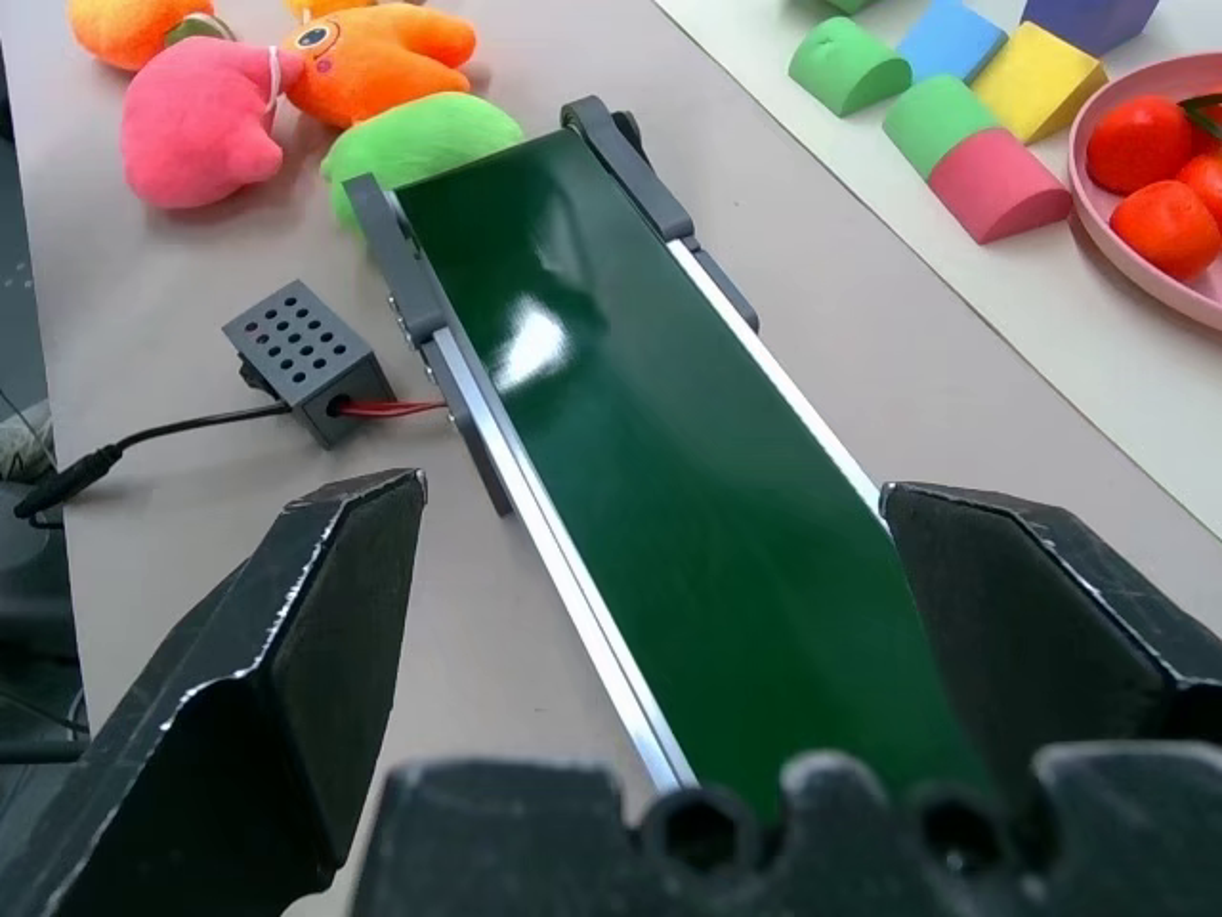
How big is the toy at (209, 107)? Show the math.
Real size ≈ 8.7 cm
Endpoints: (194, 204), (220, 40)
Size in pixels = √((220 - 194)² + (204 - 40)²) = 166 px
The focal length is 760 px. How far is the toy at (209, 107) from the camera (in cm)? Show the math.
Distance = focal length · real size / size in pixels = 760 · 8.7 / 166 = 39.8 cm
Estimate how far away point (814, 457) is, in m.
0.227
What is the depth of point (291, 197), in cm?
40.6
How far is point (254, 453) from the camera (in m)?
0.319
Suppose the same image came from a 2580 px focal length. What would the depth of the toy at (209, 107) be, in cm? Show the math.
Distance = focal length · real size / size in pixels = 2580 · 8.7 / 166 = 135.2 cm
